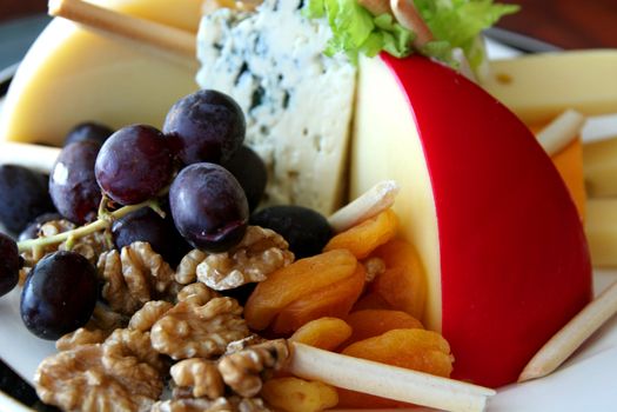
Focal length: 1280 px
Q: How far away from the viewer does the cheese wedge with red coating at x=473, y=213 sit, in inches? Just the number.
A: 15.1
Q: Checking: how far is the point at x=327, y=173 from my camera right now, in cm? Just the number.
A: 44.2
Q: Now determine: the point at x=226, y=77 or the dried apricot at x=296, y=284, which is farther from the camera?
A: point at x=226, y=77
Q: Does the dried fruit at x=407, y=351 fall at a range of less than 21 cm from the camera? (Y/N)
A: N.
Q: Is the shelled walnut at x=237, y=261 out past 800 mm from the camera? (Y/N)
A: N.
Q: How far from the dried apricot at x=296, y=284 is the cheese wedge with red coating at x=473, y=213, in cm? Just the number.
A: 5.8
